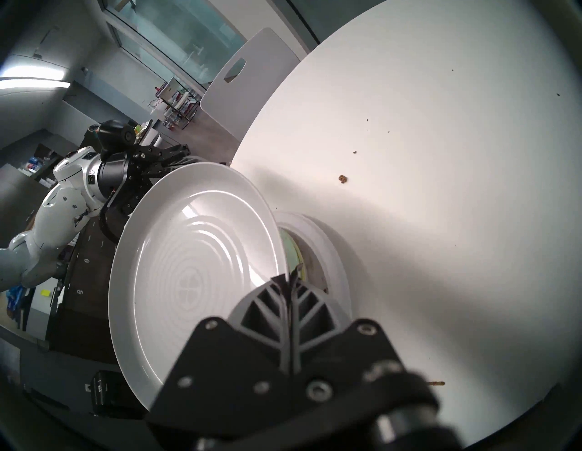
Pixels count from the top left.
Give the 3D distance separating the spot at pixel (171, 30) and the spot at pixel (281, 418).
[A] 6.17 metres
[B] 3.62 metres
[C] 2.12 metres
[B]
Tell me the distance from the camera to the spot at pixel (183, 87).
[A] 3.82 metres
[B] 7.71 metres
[A]
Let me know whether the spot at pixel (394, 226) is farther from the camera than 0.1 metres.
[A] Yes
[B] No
[A]
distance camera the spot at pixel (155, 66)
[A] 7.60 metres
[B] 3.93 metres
[B]
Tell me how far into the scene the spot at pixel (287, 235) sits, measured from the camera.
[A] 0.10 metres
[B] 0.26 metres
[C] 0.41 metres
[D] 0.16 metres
[B]
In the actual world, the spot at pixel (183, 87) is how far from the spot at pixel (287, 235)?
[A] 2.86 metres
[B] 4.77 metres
[B]
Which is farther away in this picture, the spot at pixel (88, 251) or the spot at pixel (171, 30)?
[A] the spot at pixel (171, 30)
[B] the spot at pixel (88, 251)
[A]
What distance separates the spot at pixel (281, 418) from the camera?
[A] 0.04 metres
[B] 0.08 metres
[A]
